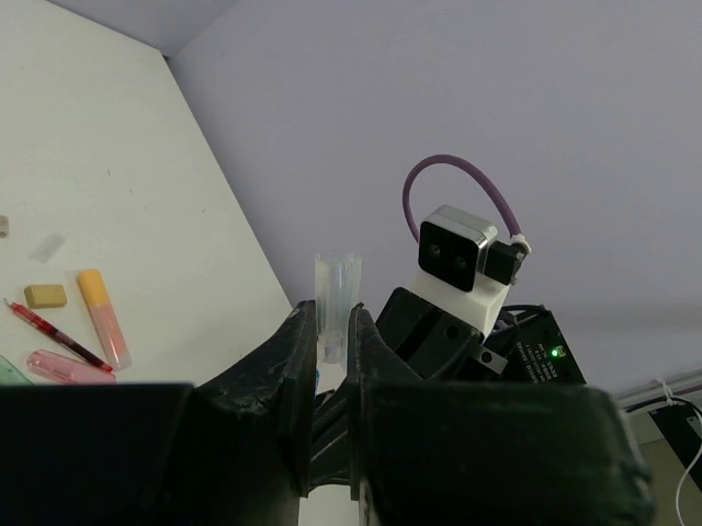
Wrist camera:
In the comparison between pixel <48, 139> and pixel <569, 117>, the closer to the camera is pixel <48, 139>.
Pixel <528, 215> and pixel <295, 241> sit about 44.3 cm from each other.
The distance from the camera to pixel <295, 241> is 88.1 cm.
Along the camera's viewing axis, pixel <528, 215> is 74.1 cm out.
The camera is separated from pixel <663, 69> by 64.9 cm.
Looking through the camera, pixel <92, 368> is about 43.8 cm away.
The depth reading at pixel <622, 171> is 68.6 cm.
